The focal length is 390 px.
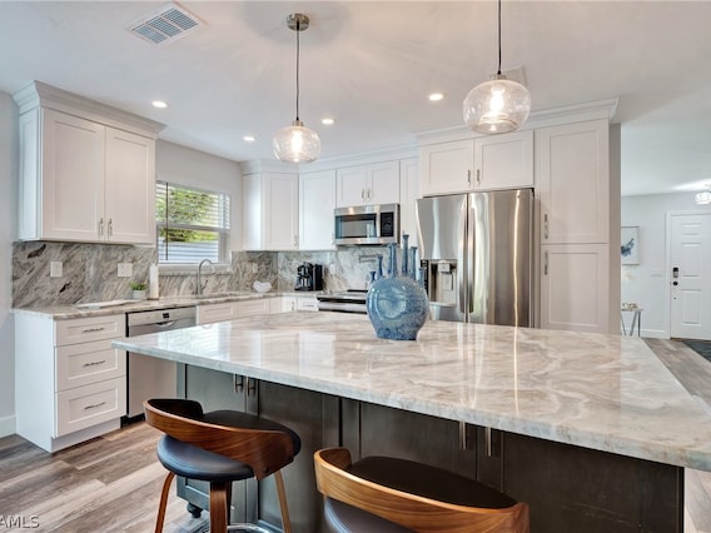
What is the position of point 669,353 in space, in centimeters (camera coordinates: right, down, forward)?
(434, 120, 548)

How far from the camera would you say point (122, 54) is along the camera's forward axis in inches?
87.6

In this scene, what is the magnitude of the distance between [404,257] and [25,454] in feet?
9.16

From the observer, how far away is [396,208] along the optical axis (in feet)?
13.2

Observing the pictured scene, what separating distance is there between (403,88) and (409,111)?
441mm

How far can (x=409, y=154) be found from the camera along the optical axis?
401cm

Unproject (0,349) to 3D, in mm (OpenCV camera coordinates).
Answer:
(-2520, 591, 2749)

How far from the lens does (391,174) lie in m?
4.11

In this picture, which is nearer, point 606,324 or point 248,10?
point 248,10

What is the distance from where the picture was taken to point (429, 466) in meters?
1.12

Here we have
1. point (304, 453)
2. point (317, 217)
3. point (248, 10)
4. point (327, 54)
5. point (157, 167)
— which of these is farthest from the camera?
point (317, 217)

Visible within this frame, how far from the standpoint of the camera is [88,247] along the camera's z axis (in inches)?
126

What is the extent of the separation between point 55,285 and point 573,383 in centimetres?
348

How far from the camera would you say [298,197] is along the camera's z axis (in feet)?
15.4

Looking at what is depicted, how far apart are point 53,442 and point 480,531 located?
2943mm

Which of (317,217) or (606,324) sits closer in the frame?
(606,324)

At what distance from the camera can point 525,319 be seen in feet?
9.83

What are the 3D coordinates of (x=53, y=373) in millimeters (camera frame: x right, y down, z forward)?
(-1960, 694, 2514)

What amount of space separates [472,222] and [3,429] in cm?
379

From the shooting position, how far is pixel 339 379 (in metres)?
1.07

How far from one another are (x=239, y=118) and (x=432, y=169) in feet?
5.70

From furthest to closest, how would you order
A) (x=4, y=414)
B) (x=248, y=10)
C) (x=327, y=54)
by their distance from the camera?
1. (x=4, y=414)
2. (x=327, y=54)
3. (x=248, y=10)

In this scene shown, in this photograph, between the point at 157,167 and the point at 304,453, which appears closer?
the point at 304,453
